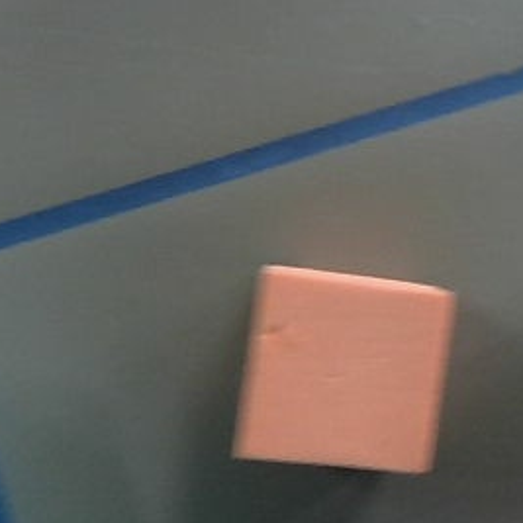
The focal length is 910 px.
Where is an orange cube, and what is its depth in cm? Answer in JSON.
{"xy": [347, 363], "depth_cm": 29.9}
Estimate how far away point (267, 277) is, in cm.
29.8
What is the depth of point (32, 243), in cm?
34.7
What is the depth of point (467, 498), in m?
0.366
